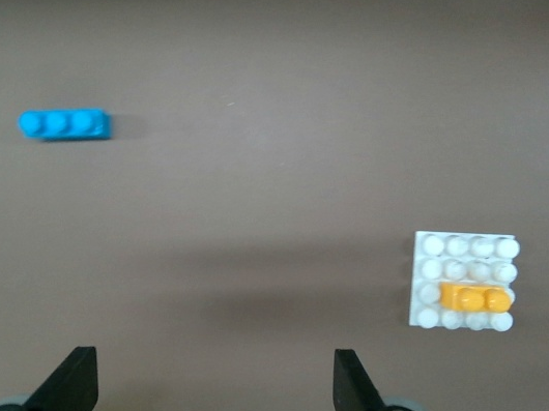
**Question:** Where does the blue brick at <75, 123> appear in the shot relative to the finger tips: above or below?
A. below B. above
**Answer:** B

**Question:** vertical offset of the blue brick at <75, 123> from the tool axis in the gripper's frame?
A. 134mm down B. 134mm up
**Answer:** B

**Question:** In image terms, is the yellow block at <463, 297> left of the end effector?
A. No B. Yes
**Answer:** A

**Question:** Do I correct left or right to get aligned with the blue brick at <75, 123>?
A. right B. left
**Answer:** B

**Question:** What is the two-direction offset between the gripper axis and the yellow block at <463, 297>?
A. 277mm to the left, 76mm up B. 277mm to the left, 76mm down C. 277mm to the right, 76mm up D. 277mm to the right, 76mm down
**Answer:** D

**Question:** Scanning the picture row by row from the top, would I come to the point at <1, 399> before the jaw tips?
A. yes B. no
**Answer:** B

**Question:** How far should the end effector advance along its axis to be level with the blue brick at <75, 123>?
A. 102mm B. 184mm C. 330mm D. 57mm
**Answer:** C

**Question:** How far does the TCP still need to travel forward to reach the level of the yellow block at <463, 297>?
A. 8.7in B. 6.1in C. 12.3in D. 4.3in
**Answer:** C

